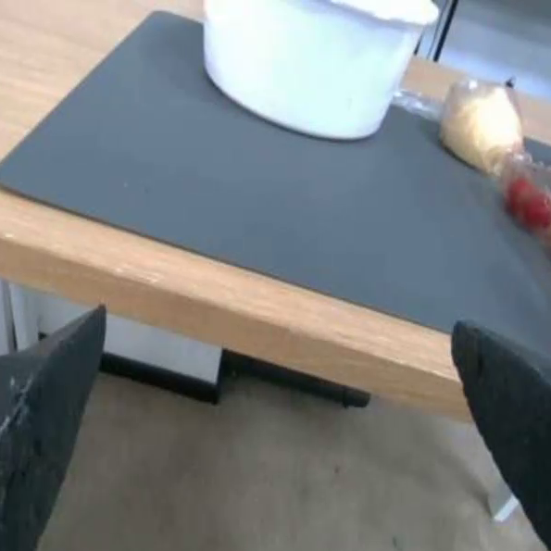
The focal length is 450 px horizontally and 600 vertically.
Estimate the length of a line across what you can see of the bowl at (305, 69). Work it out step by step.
True size ≈ 18.7 cm
Edge pixels: (206, 69), (406, 69)
Size in the image = 406 − 206 = 200 px
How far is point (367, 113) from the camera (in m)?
0.42
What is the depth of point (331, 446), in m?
1.26
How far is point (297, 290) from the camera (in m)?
0.28
